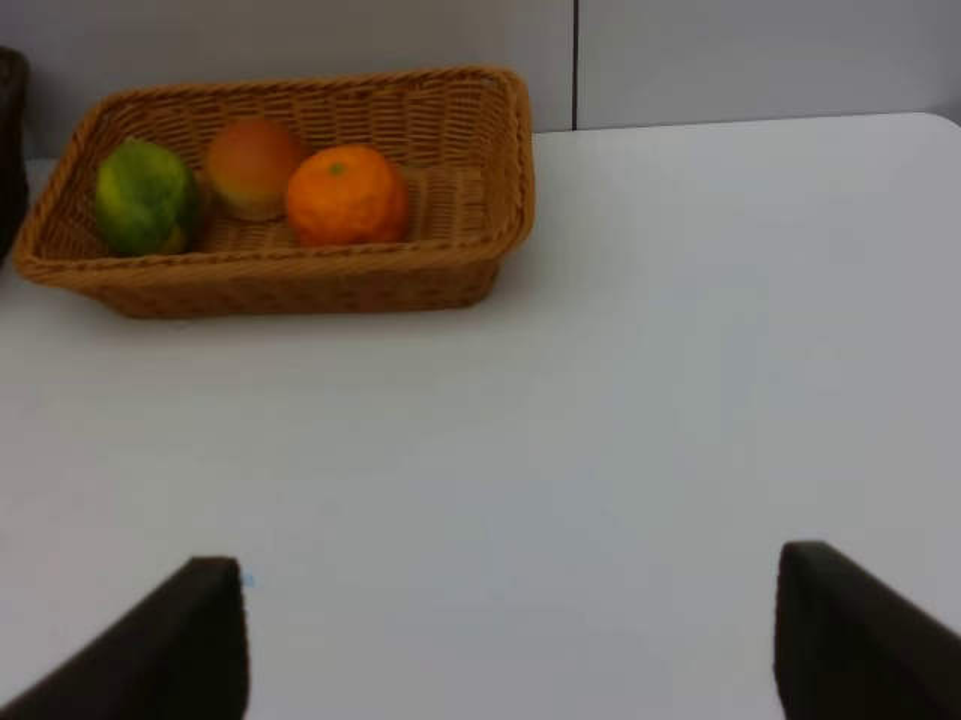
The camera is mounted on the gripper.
(1) How far does the arm still need to advance before the fingertips are even with the tan basket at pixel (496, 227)? Give it in centimeters.
Solution: 43.6
(2) Gripper aimed at the tan basket, within 3 cm?
Solution: No.
